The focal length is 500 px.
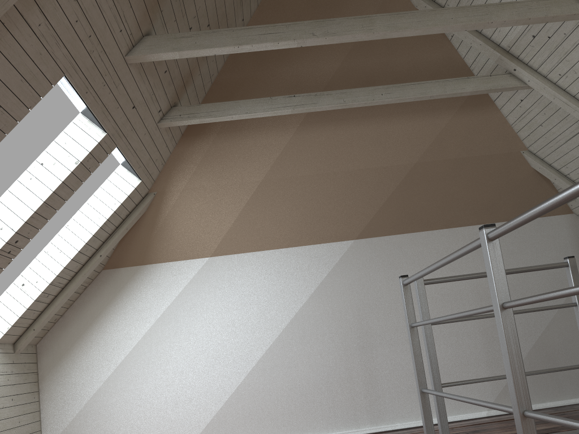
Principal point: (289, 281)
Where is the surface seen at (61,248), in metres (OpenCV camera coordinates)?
(-1.32, -0.19, 2.88)

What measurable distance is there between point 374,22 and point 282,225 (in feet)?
4.85

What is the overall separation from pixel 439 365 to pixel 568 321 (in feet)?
3.15

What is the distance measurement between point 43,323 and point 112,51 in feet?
5.78

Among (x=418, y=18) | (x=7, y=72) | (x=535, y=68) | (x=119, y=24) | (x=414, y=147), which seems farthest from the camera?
(x=414, y=147)

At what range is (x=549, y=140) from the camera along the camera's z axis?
3.08 m

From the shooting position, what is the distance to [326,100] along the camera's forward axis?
271 centimetres

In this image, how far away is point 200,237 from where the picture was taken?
3319mm

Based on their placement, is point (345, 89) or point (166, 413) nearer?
point (345, 89)

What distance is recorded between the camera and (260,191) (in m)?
3.22

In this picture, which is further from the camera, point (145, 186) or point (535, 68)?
point (145, 186)

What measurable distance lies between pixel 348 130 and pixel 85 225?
1680mm

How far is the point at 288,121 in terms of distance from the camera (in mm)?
3030

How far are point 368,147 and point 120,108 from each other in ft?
5.09

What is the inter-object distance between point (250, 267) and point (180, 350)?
72cm

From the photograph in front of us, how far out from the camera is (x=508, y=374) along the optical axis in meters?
1.17

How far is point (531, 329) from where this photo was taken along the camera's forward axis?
11.2 ft

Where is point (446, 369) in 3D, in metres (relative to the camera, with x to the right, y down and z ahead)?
(1.06, 0.59, 3.35)

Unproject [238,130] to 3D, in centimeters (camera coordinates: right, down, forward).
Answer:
(-31, -92, 302)

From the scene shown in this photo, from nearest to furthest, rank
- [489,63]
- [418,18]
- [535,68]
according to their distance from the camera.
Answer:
1. [418,18]
2. [535,68]
3. [489,63]

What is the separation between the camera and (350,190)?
3281 millimetres

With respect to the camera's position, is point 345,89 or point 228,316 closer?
point 345,89

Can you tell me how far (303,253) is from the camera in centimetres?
343
